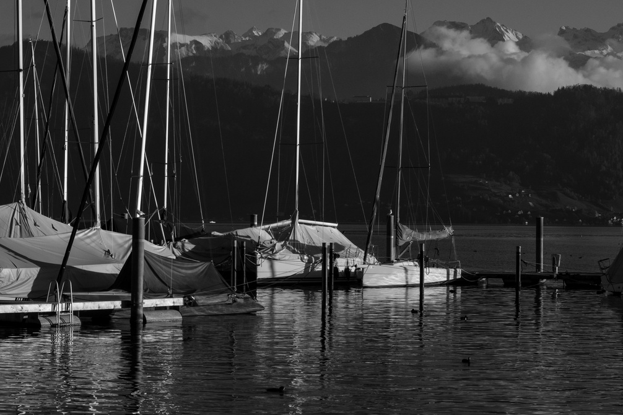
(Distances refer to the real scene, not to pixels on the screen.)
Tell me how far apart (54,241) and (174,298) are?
519 centimetres

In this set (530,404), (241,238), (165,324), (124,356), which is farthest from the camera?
(241,238)

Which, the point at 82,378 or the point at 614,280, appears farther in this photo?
the point at 614,280

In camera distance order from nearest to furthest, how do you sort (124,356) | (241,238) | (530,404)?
(530,404), (124,356), (241,238)

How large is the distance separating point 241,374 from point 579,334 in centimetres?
1847

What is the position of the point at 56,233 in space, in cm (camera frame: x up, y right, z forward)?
(-105, -1048, 4651)

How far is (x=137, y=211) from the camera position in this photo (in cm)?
4633

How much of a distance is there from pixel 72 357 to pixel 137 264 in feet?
15.8

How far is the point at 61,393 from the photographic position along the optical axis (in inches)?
1140

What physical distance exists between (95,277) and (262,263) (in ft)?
74.0

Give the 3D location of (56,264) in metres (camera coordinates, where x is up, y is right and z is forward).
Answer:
(-2.17, -9.68, 43.03)

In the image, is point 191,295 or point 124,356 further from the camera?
point 191,295

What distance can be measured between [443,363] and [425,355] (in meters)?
2.09

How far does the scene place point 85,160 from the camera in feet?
178

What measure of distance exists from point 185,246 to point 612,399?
32.4 metres

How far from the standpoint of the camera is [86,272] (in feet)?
143

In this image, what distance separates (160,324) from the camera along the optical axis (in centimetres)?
4310

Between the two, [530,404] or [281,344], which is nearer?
[530,404]

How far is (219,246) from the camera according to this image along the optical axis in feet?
204

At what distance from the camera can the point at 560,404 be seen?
28.6 m

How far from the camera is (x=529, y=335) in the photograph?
45.2 m

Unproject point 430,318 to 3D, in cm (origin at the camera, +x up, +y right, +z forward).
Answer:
(-503, 543, 5205)

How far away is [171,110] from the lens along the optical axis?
69471mm
